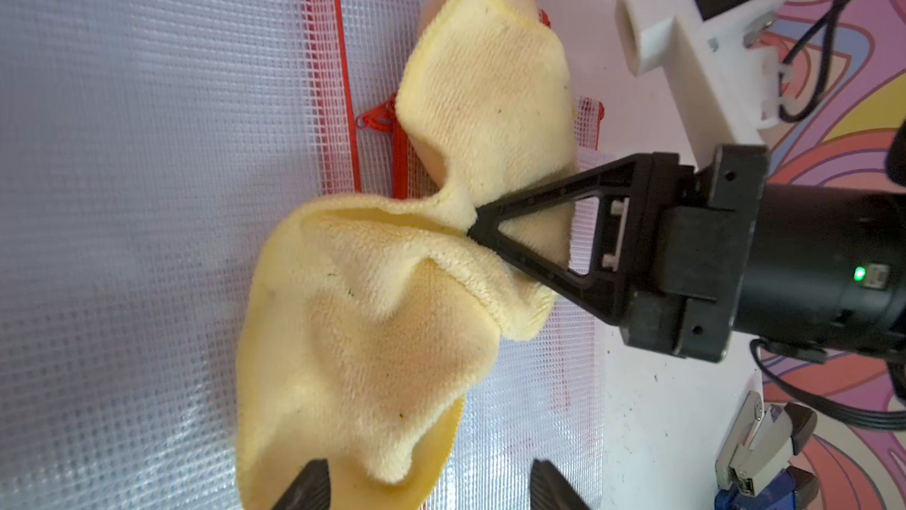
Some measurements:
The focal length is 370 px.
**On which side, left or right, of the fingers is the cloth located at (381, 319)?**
left

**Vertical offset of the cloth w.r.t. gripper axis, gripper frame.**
up by 0.7 cm

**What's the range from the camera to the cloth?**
14.6 cm

